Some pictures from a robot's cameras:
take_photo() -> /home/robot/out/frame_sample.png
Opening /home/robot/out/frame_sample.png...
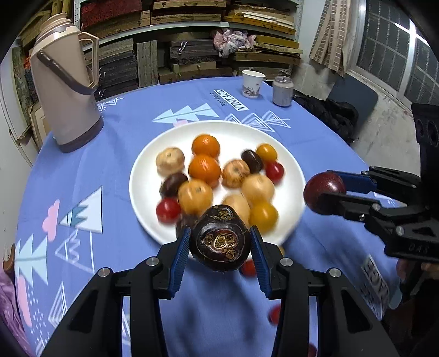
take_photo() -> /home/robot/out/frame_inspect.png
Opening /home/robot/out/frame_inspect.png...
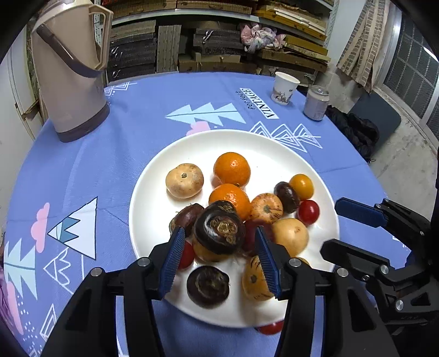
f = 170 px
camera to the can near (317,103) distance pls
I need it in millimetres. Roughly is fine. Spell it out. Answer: Three hundred fifty millimetres.
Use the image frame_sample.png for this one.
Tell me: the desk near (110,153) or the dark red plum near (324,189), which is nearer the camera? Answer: The dark red plum.
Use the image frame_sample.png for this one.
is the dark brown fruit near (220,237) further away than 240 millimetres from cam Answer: No.
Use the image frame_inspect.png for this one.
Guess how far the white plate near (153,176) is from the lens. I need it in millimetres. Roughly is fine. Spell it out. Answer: One hundred ninety-four millimetres.
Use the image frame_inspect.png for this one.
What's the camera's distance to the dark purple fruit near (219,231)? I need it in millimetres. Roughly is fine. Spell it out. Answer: One hundred twenty-seven millimetres.
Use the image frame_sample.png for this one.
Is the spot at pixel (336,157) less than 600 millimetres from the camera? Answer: Yes.
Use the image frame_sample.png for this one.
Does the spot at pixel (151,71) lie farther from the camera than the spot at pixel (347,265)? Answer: Yes.
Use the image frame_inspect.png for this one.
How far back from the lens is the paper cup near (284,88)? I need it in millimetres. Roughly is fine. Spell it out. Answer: Three hundred seventy-four millimetres.
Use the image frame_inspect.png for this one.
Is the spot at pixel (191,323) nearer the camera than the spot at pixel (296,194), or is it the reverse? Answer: The spot at pixel (191,323).
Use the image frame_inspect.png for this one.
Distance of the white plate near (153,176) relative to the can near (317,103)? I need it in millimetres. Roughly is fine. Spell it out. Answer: Four hundred twenty-two millimetres.
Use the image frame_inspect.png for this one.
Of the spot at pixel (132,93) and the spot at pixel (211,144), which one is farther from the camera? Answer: The spot at pixel (132,93).
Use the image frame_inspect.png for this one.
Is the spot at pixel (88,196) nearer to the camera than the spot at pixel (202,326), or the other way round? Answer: The spot at pixel (202,326).
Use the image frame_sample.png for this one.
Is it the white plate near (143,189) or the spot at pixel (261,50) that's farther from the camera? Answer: The spot at pixel (261,50).
